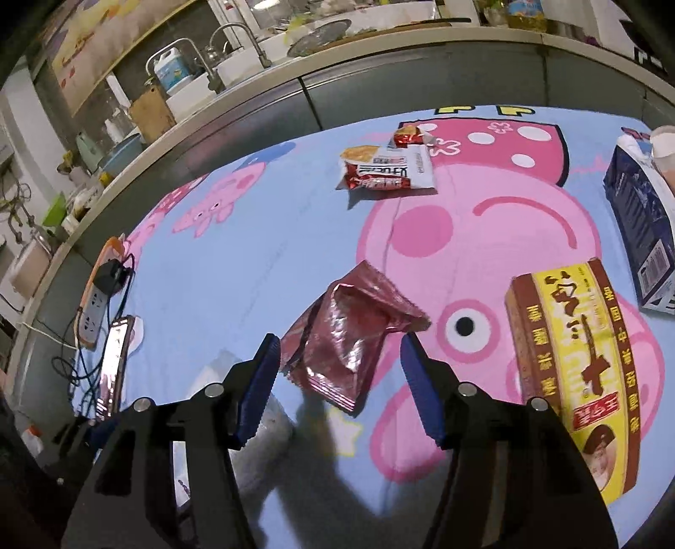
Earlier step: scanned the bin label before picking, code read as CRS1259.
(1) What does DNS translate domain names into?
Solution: IP addresses
(2) What's the z-distance of the spot at pixel 362,112 from the camera? Measure in cm. Write numbers in words.
Solution: Fifty-six centimetres.
(3) At what distance from the camera does the spot at pixel 371,490 appear? Measure in cm. Write numbers in words.
Solution: Nine centimetres.
(4) What's the extra depth of the spot at pixel 487,187 beyond the spot at pixel 388,332? Measure in cm. Write numbers in words.
Solution: Three centimetres.
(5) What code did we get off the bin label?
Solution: CRS1259
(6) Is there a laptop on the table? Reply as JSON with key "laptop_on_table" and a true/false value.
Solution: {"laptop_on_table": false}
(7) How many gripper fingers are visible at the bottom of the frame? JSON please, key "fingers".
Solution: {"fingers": 2}
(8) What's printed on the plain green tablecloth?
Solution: It's light blue, with pink cartoon pigs.
(9) Ranking the spot at pixel 502,164 and the crumpled pink foil wrapper @ 350,334 by distance from the camera, which comes out farther?
Solution: The spot at pixel 502,164.
